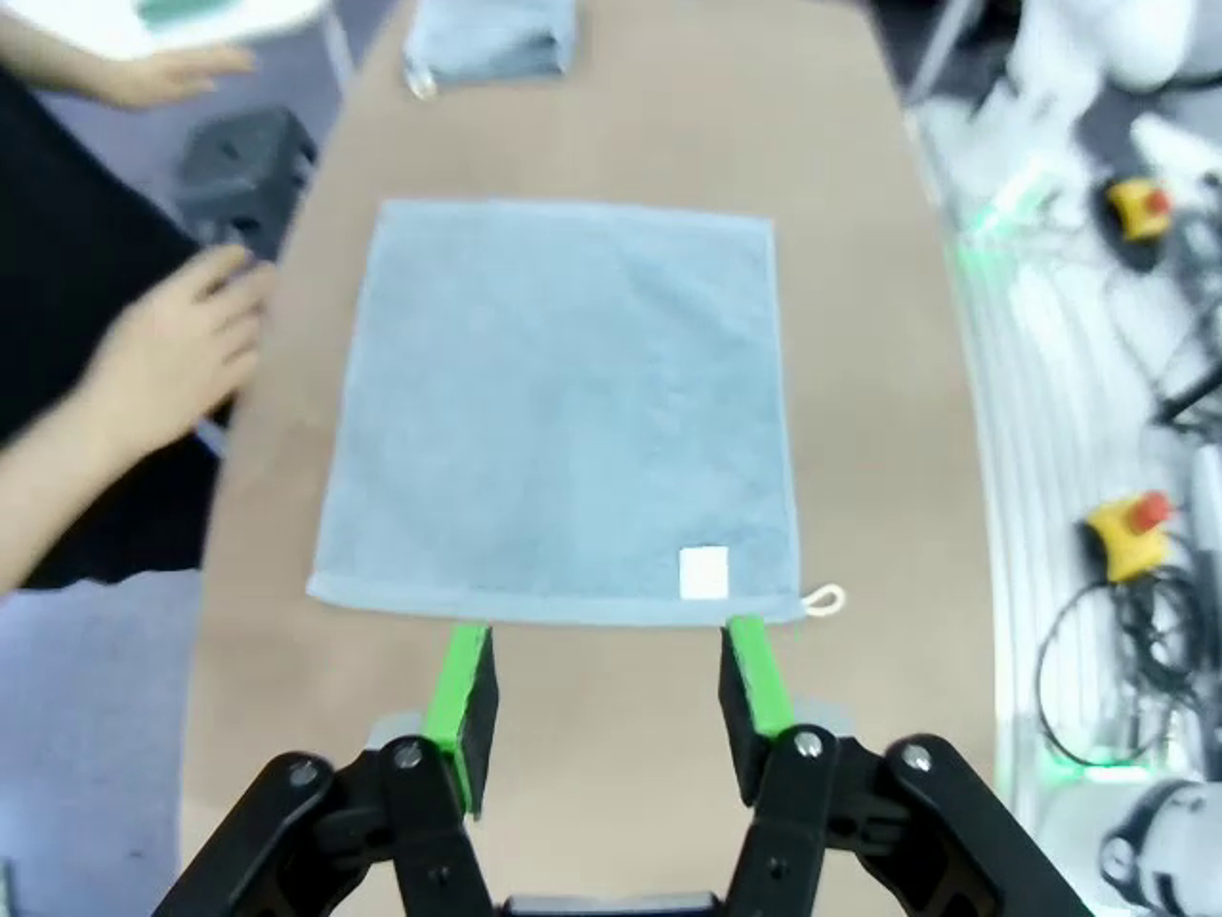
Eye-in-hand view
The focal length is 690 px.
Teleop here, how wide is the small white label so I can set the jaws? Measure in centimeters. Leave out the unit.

3.3

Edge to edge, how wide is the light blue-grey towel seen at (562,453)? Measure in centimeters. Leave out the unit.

33.3

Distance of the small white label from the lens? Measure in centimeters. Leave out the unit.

46.9

